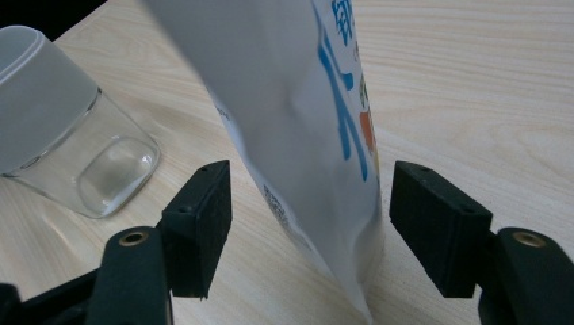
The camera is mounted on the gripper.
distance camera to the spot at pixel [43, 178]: 16.9 cm
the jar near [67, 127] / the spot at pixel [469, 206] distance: 19.5 cm
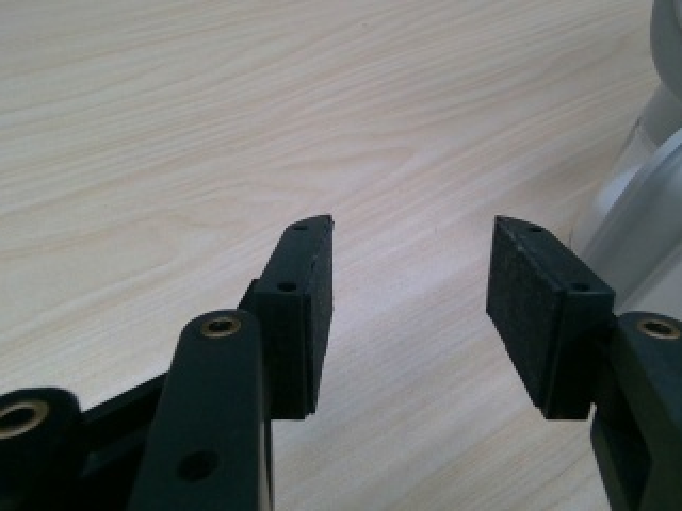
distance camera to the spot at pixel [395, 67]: 28.5 cm
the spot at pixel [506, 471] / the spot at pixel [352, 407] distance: 5.4 cm
